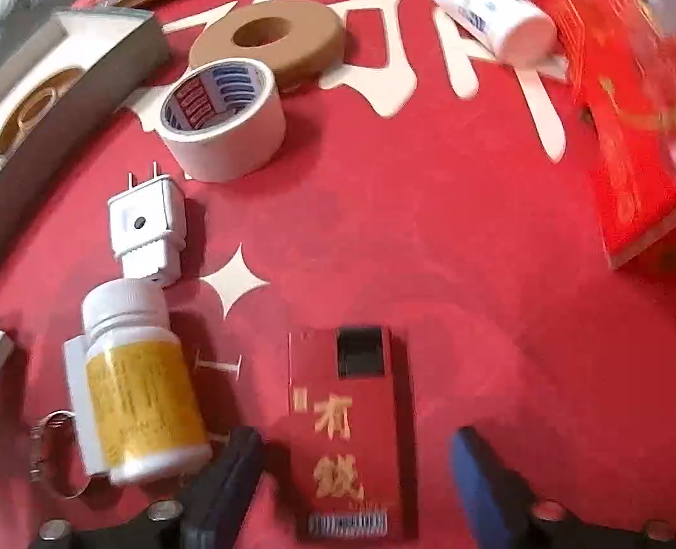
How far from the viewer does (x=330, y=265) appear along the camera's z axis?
0.469 ft

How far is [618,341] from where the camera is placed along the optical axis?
0.12 metres

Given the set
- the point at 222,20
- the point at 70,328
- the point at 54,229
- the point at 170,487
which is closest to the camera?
the point at 170,487

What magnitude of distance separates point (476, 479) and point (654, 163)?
0.12 m

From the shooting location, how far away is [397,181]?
15.5 cm

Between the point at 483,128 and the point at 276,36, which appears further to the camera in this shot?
the point at 276,36

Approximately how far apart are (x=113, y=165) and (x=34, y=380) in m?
0.11

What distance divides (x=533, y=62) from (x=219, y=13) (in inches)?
8.11

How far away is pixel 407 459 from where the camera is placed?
11.5 centimetres

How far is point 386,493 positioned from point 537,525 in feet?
0.17

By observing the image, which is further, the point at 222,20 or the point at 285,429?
the point at 222,20

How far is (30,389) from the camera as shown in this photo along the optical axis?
13.6 centimetres

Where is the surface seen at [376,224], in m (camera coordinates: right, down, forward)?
(0.014, -0.019, 0.148)

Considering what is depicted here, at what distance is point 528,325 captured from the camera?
0.13 meters

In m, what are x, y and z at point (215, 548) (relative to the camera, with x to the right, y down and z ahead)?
(-0.026, 0.055, 0.063)

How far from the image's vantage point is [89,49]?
0.777 feet

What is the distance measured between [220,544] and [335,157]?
5.68 inches

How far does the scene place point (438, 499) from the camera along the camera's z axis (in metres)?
0.11

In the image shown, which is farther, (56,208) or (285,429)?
(56,208)

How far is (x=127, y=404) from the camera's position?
0.10 m

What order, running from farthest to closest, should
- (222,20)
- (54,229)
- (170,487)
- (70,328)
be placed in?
(222,20)
(54,229)
(70,328)
(170,487)

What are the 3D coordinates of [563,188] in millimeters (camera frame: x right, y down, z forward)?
(97, -41, 149)

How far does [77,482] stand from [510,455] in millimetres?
168
